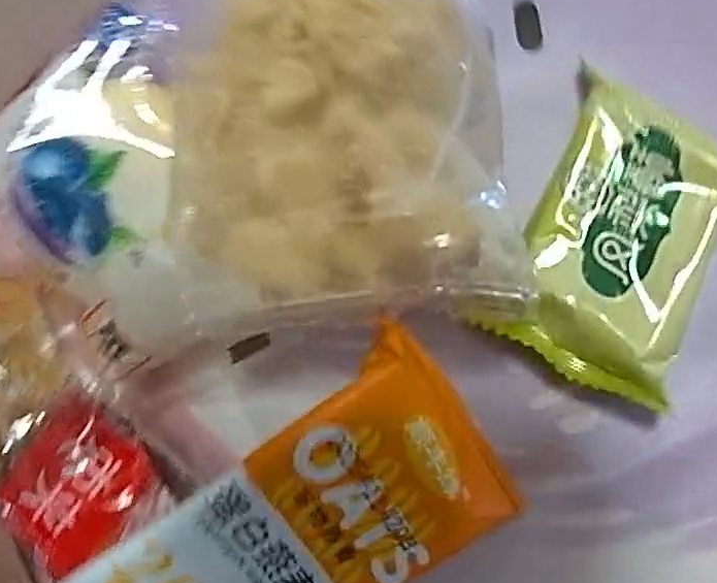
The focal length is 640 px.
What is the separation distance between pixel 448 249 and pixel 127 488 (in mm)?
83

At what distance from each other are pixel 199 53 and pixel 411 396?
3.26 inches

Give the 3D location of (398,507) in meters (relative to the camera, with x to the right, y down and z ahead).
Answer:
(0.009, 0.040, 0.115)

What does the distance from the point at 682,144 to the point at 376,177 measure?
67mm

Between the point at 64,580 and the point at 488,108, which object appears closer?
the point at 64,580

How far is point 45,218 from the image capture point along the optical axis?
12.7 cm

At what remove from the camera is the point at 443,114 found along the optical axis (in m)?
0.12

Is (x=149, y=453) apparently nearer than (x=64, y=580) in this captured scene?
No

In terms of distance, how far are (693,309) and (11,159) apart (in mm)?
157

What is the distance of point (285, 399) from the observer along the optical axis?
151 mm

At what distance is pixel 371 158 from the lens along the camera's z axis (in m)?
0.11

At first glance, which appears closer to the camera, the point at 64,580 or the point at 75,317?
the point at 64,580

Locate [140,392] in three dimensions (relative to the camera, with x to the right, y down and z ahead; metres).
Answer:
(-0.050, 0.023, 0.138)

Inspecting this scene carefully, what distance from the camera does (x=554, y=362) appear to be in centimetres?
12.6

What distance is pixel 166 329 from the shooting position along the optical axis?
130 mm

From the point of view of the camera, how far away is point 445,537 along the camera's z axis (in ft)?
0.38

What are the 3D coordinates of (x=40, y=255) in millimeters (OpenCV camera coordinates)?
(-73, -11, 135)

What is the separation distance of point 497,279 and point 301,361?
0.197ft

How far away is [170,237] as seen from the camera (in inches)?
4.86

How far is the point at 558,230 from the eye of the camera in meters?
0.12

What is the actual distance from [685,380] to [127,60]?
5.63 inches
